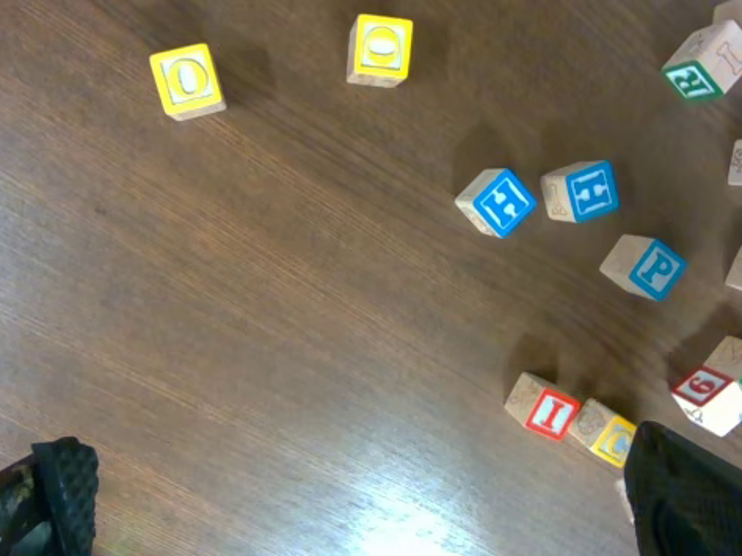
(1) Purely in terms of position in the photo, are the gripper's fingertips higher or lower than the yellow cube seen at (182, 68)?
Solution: lower
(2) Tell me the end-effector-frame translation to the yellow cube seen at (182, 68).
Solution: left 0.084 m, up 0.057 m, forward 0.213 m
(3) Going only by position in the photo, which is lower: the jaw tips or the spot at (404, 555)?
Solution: the spot at (404, 555)
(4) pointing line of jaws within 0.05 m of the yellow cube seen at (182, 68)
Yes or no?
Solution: no
